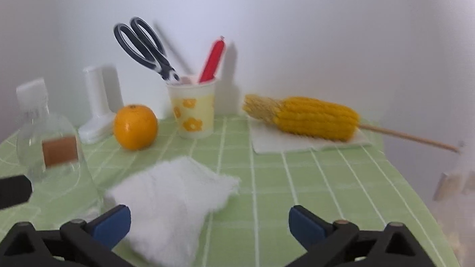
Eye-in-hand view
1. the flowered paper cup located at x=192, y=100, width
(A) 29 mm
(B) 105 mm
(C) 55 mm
C
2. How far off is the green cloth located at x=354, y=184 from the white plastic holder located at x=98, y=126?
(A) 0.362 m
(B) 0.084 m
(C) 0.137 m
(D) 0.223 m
A
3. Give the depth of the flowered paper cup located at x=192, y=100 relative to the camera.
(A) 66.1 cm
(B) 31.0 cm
B
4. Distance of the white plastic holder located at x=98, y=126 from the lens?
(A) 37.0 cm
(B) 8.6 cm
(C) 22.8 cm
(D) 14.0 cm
A
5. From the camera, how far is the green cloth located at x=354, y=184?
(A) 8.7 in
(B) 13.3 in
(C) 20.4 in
A
